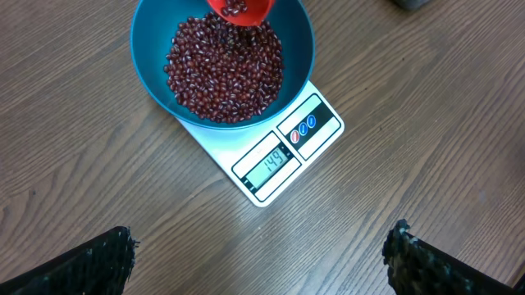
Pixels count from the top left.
- What's the image-vertical offset of the blue bowl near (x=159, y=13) from the gripper's line in the wrist camera? No need to be exact. Spell it out.
- Up three inches.
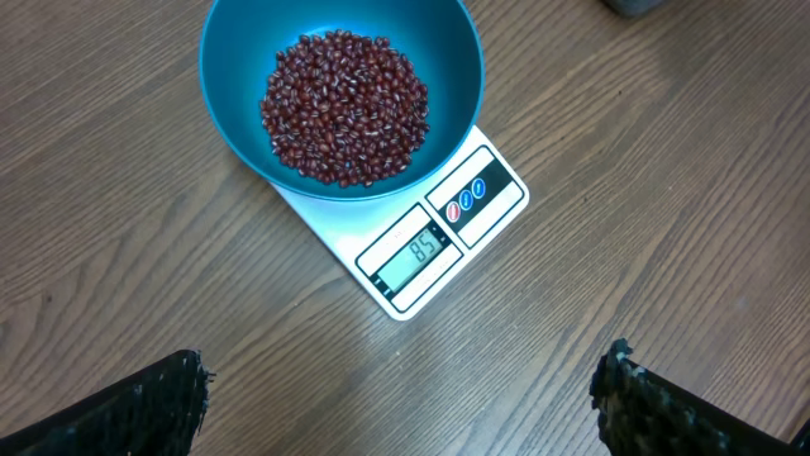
- What's the image-vertical offset of the bright blue bowl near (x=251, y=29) from the gripper's line in the wrist camera? No need to be exact. Spell it out.
- Up three inches.
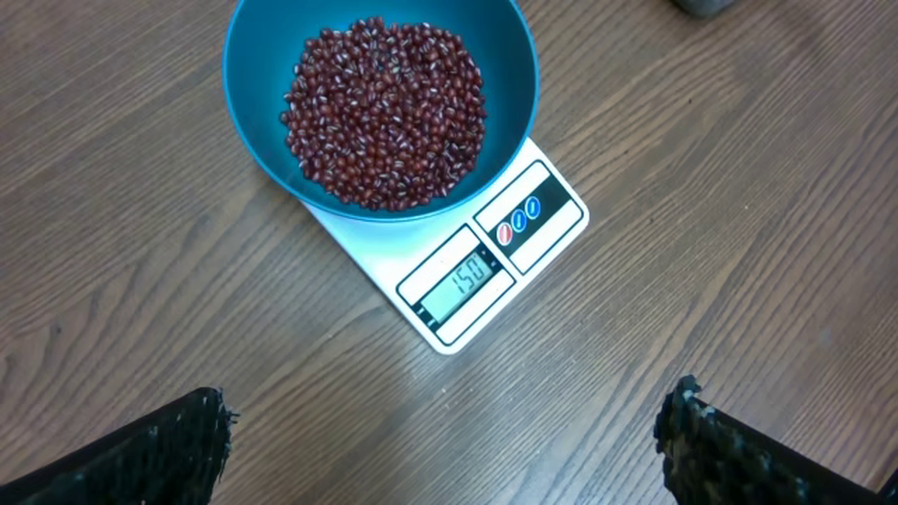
- What's the image-vertical offset of the blue bowl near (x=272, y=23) from the gripper's line in the wrist camera? No need to be exact. Spell it out.
- Up three inches.
